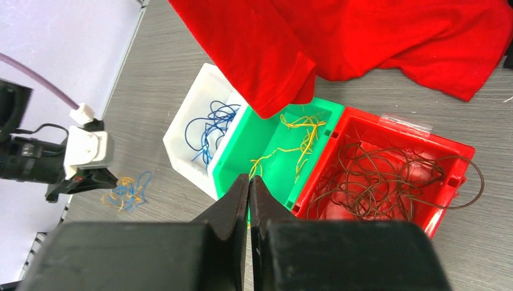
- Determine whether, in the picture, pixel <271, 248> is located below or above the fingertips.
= Below
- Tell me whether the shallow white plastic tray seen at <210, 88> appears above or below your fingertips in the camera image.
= Above
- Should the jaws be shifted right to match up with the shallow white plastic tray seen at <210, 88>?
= No
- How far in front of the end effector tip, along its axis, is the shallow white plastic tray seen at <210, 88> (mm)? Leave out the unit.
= 273
